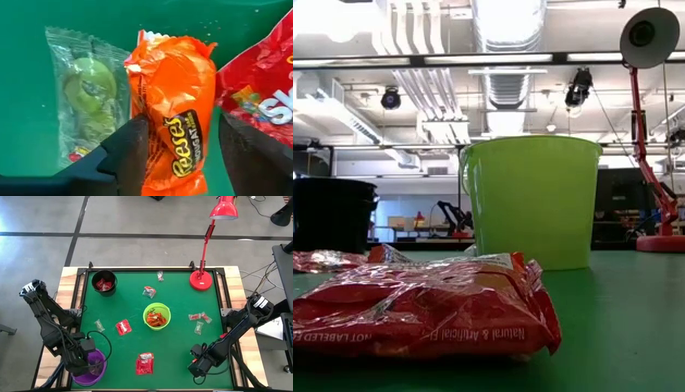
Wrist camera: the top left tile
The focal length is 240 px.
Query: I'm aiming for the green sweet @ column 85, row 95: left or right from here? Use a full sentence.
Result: The side of the gripper that the green sweet @ column 85, row 95 is on is the left.
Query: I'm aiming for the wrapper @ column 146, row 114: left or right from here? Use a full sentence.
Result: The side of the gripper that the wrapper @ column 146, row 114 is on is the left.
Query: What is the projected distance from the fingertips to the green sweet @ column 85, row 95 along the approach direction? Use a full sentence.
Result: Along the gripper's pointing direction, the green sweet @ column 85, row 95 lies ahead of the fingertips by 8 millimeters.
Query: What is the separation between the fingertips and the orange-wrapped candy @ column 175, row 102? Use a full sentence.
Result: The orange-wrapped candy @ column 175, row 102 lies roughly 24 millimeters from the fingertips.
